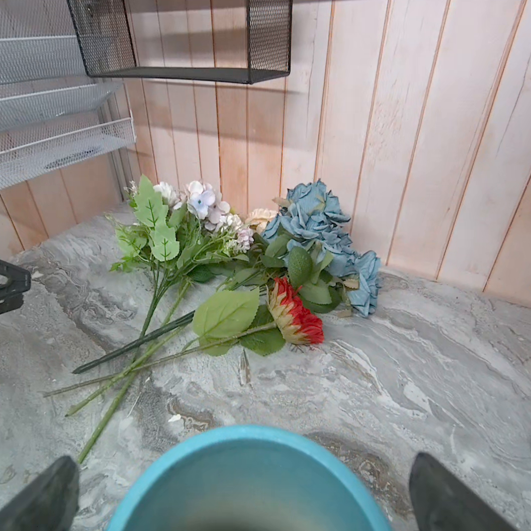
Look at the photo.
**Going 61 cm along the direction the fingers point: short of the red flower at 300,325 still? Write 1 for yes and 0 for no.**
0

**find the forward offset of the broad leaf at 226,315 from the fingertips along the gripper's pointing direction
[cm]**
The broad leaf at 226,315 is 28.0 cm ahead.

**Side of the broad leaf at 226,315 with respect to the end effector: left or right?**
From what I can see, left.

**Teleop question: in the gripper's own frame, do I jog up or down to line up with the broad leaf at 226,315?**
It's down.

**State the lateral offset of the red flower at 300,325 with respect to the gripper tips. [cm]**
Roughly 6.9 cm to the right.

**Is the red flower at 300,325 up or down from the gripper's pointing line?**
It's down in the gripper's frame.

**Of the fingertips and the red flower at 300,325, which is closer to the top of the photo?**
The red flower at 300,325 is nearer the top of the photo than the fingertips.

